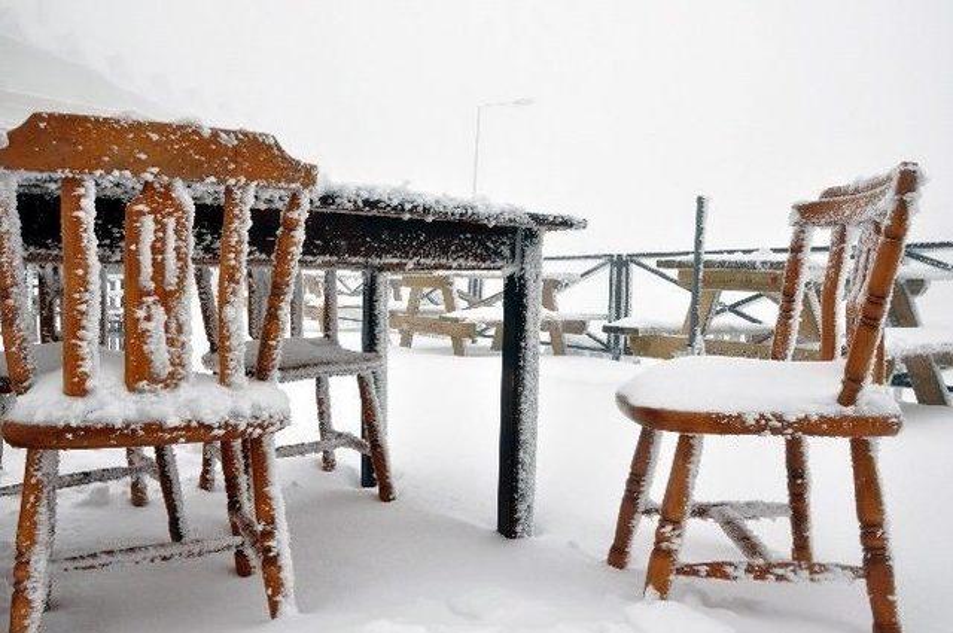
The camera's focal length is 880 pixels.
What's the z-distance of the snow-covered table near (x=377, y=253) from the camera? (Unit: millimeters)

1808 millimeters

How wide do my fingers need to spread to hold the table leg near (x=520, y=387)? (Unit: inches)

3.2 inches

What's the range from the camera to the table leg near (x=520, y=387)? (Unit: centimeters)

202.0 centimeters

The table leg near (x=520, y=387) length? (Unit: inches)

27.7 inches

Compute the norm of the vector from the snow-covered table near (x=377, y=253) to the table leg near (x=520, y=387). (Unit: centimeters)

47.1 centimeters

